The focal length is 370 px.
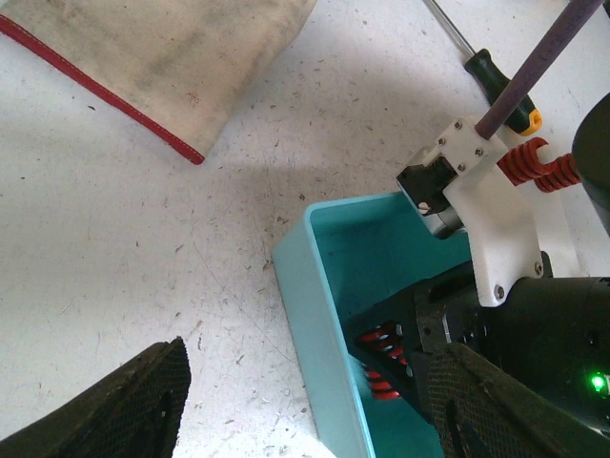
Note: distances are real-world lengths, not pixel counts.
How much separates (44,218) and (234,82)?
0.447 ft

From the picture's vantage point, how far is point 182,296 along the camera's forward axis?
216 millimetres

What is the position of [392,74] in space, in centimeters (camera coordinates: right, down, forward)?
(7.2, -14.1, 33.0)

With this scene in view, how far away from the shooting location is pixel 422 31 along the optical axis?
0.36 meters

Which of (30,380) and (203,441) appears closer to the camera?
(30,380)

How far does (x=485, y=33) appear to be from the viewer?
0.41 meters

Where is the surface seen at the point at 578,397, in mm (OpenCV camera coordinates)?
(90, 55, 124)

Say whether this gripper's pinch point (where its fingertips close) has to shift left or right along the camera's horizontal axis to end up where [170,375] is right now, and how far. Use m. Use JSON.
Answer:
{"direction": "left", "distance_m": 0.032}

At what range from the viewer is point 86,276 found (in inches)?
7.89

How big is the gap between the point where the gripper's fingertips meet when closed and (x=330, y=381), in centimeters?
10.8

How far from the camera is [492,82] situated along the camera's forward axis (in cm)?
36.4

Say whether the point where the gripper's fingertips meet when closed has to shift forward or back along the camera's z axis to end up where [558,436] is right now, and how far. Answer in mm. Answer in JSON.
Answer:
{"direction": "back", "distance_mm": 41}

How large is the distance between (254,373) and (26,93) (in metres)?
0.21

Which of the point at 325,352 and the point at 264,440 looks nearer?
the point at 325,352

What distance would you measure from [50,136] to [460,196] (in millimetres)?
220

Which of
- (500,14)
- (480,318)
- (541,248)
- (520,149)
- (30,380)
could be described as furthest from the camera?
(500,14)

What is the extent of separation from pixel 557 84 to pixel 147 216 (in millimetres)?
488

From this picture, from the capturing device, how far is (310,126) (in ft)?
0.92

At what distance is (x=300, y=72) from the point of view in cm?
28.8

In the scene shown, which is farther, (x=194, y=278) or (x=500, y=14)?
(x=500, y=14)

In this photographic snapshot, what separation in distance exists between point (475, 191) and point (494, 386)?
0.11 m

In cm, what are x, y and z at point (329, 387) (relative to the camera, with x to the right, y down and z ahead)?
(1.0, 8.2, 19.7)

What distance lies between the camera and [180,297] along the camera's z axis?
216 mm

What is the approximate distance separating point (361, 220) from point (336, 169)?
0.06 metres

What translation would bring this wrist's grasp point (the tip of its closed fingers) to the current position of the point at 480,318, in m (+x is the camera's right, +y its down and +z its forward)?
(0.072, 0.003, 0.063)

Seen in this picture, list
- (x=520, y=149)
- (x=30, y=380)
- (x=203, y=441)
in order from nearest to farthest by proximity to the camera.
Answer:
(x=30, y=380)
(x=203, y=441)
(x=520, y=149)

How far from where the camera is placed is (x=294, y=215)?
25.8 centimetres
